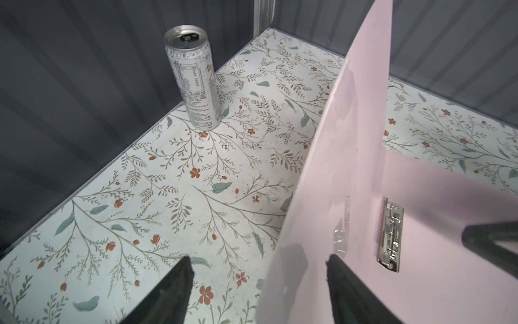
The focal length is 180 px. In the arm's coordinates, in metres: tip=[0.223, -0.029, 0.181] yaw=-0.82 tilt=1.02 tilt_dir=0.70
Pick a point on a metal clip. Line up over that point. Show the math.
Metal clip: at (389, 254)
Where the gripper would land: (247, 275)
Gap right in the picture ≈ 0.202 m
Gap up in the picture ≈ 0.021 m
Picture right, in the arm's axes = (cos(yaw), sin(yaw)) = (cos(-0.82), sin(-0.82)) = (0.682, -0.731)
Picture up, in the arm's axes = (-sin(yaw), cos(yaw)) = (0.731, 0.682)
Move = gap right × picture right + gap up × picture up = 0.202 × (0.682, -0.731) + 0.021 × (0.731, 0.682) = (0.153, -0.133) m
Goal = tip + move = (0.223, -0.029) + (0.153, -0.133) = (0.376, -0.162) m
Distance to move = √(0.153² + (-0.133)²) = 0.203 m
Already lined up (within 0.02 m)? 0.203 ≥ 0.02, so no
